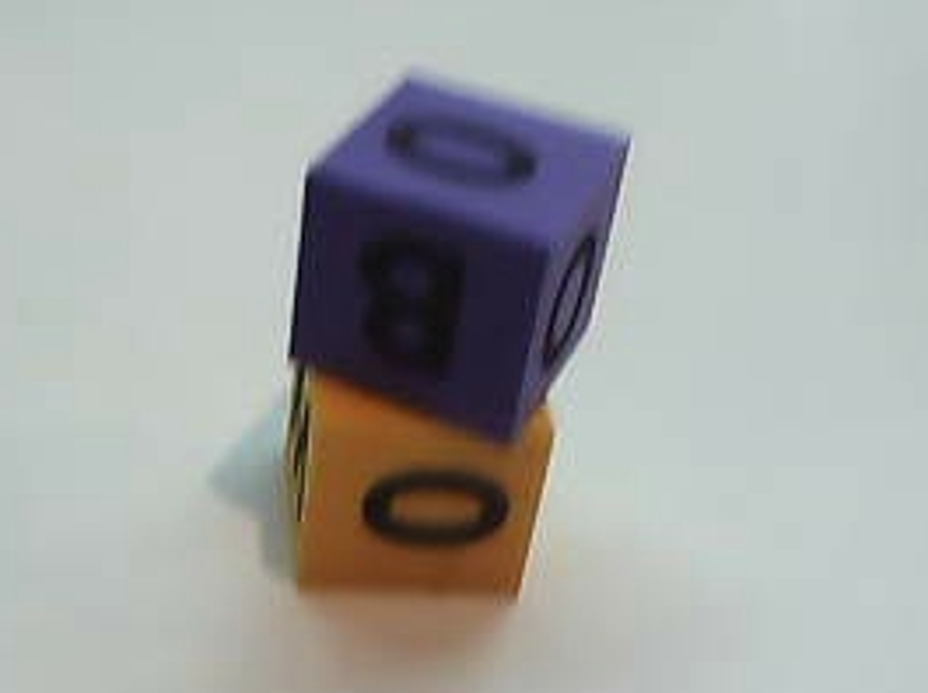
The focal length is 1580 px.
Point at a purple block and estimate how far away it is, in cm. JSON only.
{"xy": [464, 208], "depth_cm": 30.3}
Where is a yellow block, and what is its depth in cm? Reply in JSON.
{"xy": [407, 502], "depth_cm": 33.6}
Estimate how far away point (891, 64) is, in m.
0.60
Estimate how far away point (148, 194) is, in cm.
48.3
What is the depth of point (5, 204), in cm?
47.3
